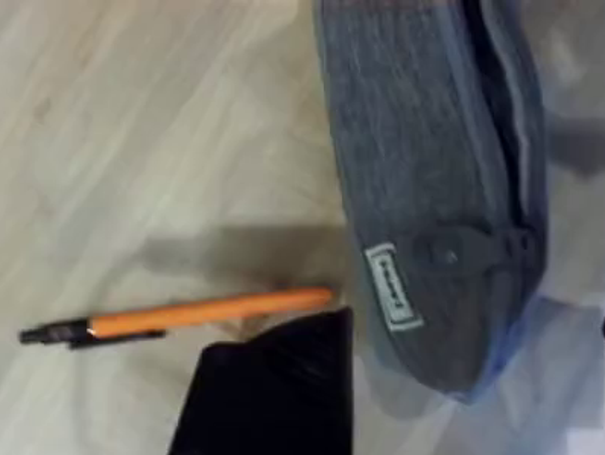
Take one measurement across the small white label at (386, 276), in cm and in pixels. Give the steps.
Actual size ≈ 3.7 cm
Endpoints: (375, 247), (407, 330)
Size in the image = √((407 - 375)² + (330 - 247)²) = 89 px
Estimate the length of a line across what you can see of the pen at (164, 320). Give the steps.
Actual size ≈ 14.6 cm
Endpoints: (21, 341), (332, 297)
Size in the image = √((332 - 21)² + (341 - 297)²) = 314 px
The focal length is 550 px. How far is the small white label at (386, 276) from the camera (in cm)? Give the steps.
Distance = focal length · actual size / size in the image = 550 · 3.7 / 89 = 22.9 cm
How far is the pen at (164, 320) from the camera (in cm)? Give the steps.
Distance = focal length · actual size / size in the image = 550 · 14.6 / 314 = 25.6 cm
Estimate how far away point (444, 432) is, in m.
0.278
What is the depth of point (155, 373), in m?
0.268
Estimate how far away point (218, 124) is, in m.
0.274
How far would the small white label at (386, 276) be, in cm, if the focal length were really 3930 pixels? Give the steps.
Distance = focal length · actual size / size in the image = 3930 · 3.7 / 89 = 163.4 cm
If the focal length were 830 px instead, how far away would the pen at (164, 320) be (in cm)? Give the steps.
Distance = focal length · actual size / size in the image = 830 · 14.6 / 314 = 38.6 cm
